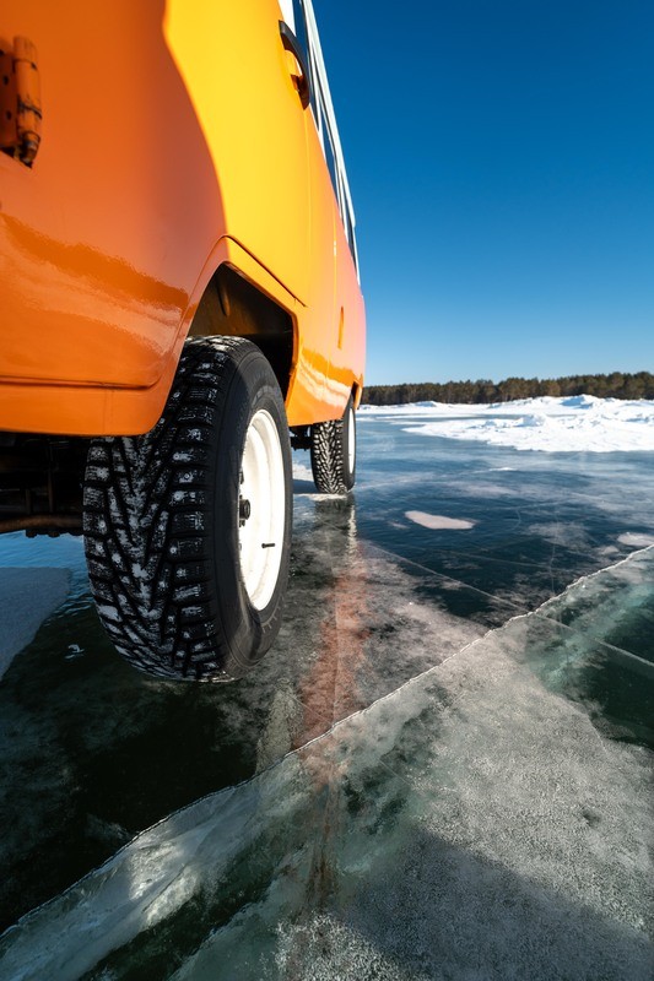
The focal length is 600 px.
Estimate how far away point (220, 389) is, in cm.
107.3
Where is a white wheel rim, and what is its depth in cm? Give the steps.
Pixel: (260, 509)
Opposite edges: (260, 607), (263, 408)
Size in pixels = √((263 − 260)² + (607 − 408)²) = 199 px
Real size ≈ 48.2 cm
Depth = focal length × real size / size in pixels = 600 × 48.2 / 199 = 145.3 cm
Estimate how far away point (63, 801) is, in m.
0.964
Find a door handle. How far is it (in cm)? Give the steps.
Pixel: (301, 61)
Opposite edges: (284, 21), (308, 104)
Size in pixels = √((308 − 284)² + (104 − 21)²) = 86 px
Real size ≈ 19.6 cm
Depth = focal length × real size / size in pixels = 600 × 19.6 / 86 = 136.7 cm
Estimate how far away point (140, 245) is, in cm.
85.6
